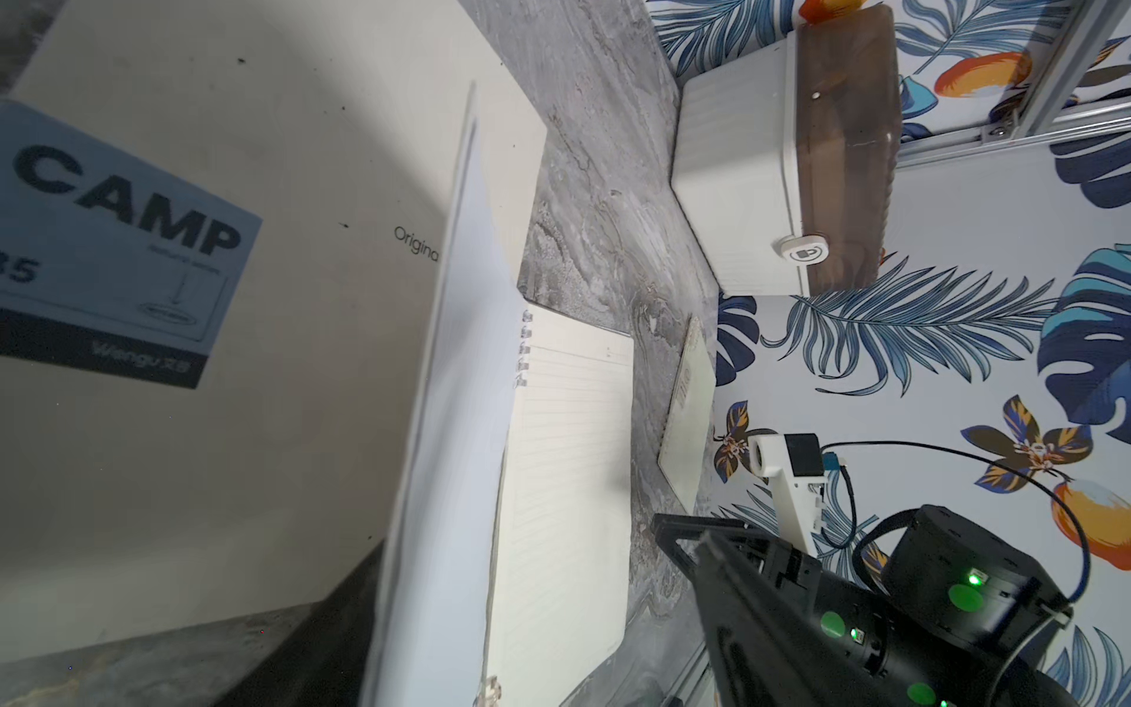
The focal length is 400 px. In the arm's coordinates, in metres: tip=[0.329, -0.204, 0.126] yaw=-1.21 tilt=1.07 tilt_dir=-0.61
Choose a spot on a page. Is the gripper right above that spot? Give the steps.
Page: pixel (559, 595)
Going straight down, the gripper lands at: (323, 480)
Error right in the picture ~ 0.170 m
Error up in the picture ~ -0.121 m
Picture right, in the arm's axes = (cos(yaw), sin(yaw)) = (cos(-1.21), sin(-1.21)) = (0.353, -0.936)
Picture up, in the arm's axes = (-sin(yaw), cos(yaw)) = (0.936, 0.353)
Move = error right * picture right + error up * picture up = 0.170 * (0.353, -0.936) + (-0.121) * (0.936, 0.353) = (-0.053, -0.202) m
New position = tip + move = (0.329, -0.204) + (-0.053, -0.202) = (0.276, -0.406) m
Distance to move = sqrt((-0.053)**2 + (-0.202)**2) = 0.209 m
Lined up (within 0.02 m)? 0.209 >= 0.02, so no
